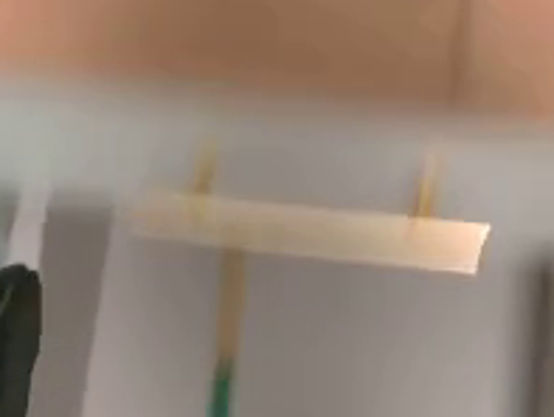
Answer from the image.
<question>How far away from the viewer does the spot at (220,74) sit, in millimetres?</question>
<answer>244</answer>
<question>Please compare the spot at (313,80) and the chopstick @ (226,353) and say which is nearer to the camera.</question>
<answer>spot at (313,80)</answer>
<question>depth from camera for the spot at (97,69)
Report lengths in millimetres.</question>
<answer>246</answer>
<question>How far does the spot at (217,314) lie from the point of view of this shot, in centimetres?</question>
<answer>60.6</answer>
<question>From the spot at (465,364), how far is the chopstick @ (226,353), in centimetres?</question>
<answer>15.6</answer>
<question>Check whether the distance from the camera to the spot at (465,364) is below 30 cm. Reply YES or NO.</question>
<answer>NO</answer>
